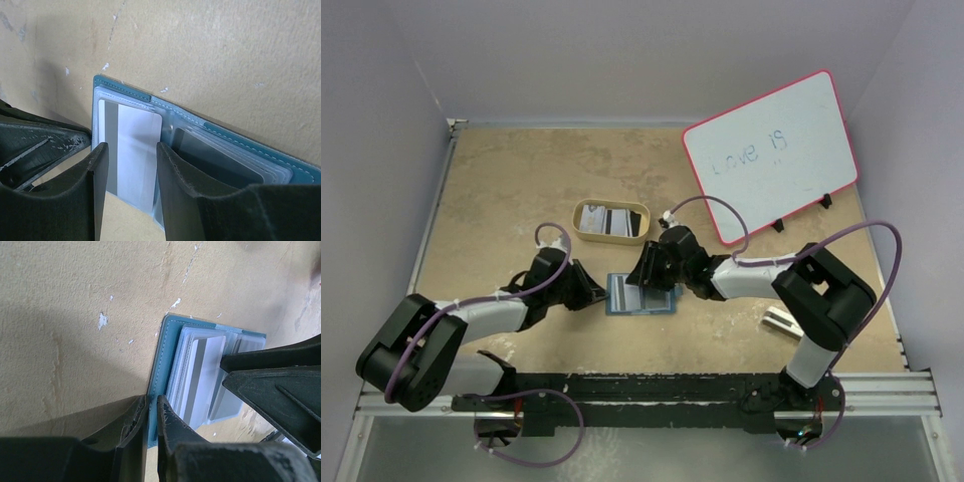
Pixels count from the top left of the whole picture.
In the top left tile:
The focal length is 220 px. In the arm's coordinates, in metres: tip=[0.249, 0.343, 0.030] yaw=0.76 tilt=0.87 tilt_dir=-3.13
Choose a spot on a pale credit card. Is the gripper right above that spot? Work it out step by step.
Pale credit card: pixel (138, 146)
Where the gripper would land: (145, 139)
Gap right in the picture ≈ -0.006 m
Gap up in the picture ≈ -0.007 m
Picture right, in the arm's axes = (cos(yaw), sin(yaw)) = (cos(0.76), sin(0.76)) = (0.725, 0.689)
Picture up, in the arm's axes = (-sin(yaw), cos(yaw)) = (-0.689, 0.725)
Move = gap right × picture right + gap up × picture up = -0.006 × (0.725, 0.689) + (-0.007) × (-0.689, 0.725) = (0.000, -0.009) m
Goal = tip + move = (0.249, 0.343) + (0.000, -0.009) = (0.249, 0.334) m
Distance to move = √(0.000² + (-0.009)²) = 0.009 m
Lined up (within 0.02 m)? 0.009 < 0.02, so yes
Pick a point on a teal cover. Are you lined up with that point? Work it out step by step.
Teal cover: pixel (306, 173)
Where the gripper would land: (145, 139)
Gap right in the picture ≈ 0.094 m
Gap up in the picture ≈ 0.009 m, after correcting for the viewing angle (in raw pixels, the point is below the landing spot)
Picture right, in the arm's axes = (cos(yaw), sin(yaw)) = (cos(0.76), sin(0.76)) = (0.725, 0.689)
Picture up, in the arm's axes = (-sin(yaw), cos(yaw)) = (-0.689, 0.725)
Move = gap right × picture right + gap up × picture up = 0.094 × (0.725, 0.689) + 0.009 × (-0.689, 0.725) = (0.062, 0.071) m
Goal = tip + move = (0.249, 0.343) + (0.062, 0.071) = (0.311, 0.414) m
Distance to move = √(0.062² + 0.071²) = 0.094 m
Lined up (within 0.02 m)? 0.094 ≥ 0.02, so no
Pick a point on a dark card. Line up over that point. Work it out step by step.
Dark card: pixel (219, 160)
Where the gripper would land: (145, 139)
Gap right in the picture ≈ 0.054 m
Gap up in the picture ≈ 0.001 m
Picture right, in the arm's axes = (cos(yaw), sin(yaw)) = (cos(0.76), sin(0.76)) = (0.725, 0.689)
Picture up, in the arm's axes = (-sin(yaw), cos(yaw)) = (-0.689, 0.725)
Move = gap right × picture right + gap up × picture up = 0.054 × (0.725, 0.689) + 0.001 × (-0.689, 0.725) = (0.038, 0.038) m
Goal = tip + move = (0.249, 0.343) + (0.038, 0.038) = (0.287, 0.381) m
Distance to move = √(0.038² + 0.038²) = 0.054 m
Lined up before the move (within 0.02 m)? 0.054 ≥ 0.02, so no
